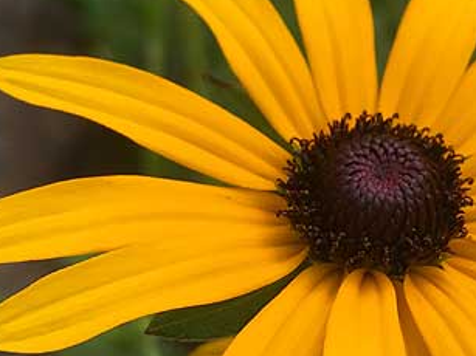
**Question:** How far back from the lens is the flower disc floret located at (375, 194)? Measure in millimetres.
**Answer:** 172 mm

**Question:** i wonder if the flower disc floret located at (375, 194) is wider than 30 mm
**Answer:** No

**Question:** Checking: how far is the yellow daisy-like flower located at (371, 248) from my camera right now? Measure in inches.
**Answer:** 6.7 in

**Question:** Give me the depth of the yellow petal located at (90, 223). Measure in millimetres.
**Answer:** 160 mm

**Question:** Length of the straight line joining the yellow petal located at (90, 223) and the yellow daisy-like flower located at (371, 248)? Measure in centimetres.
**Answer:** 2.6 cm

